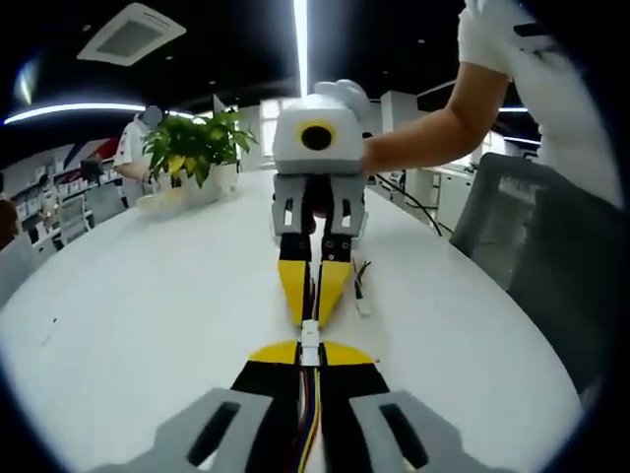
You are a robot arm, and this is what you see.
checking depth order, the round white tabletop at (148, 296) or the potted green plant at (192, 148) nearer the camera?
the round white tabletop

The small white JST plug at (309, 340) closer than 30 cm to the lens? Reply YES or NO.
YES

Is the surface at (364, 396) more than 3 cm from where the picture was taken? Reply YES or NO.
YES

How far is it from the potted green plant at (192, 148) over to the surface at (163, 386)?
approx. 58 cm

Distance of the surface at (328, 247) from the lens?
approx. 16 cm

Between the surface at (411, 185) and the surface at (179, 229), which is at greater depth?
the surface at (411, 185)

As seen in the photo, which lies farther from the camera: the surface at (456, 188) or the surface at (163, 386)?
the surface at (456, 188)

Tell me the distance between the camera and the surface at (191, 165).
approx. 47 cm

